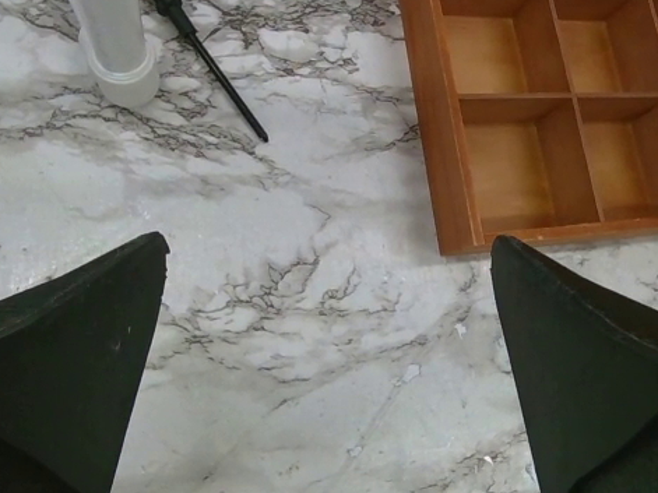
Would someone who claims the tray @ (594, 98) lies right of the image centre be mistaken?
no
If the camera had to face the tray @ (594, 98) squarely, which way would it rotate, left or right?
right
